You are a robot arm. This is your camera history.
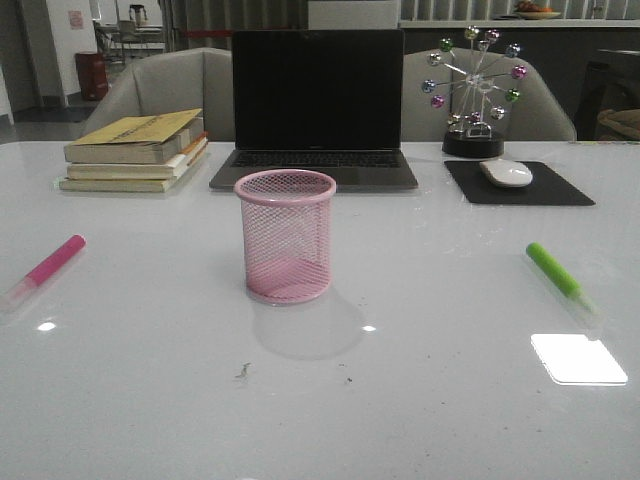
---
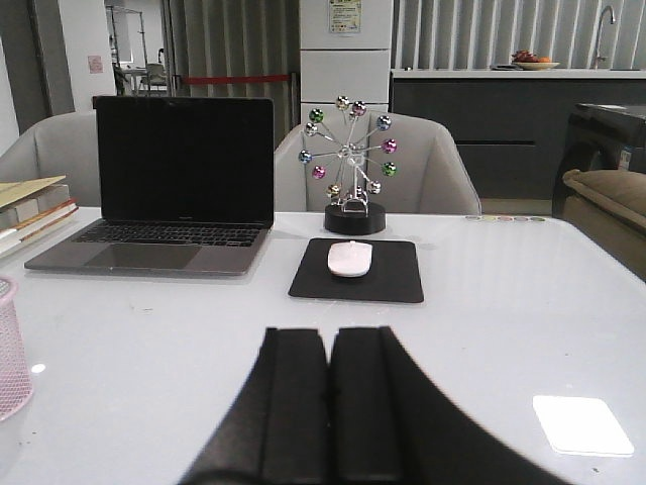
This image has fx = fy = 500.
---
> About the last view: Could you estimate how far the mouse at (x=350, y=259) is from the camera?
656 millimeters
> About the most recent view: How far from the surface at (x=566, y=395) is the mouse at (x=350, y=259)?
301 millimeters
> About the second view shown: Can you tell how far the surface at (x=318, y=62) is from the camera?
3289 millimeters
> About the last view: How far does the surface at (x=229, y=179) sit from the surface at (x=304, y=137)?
269 millimeters
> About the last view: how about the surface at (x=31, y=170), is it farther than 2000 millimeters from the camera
No
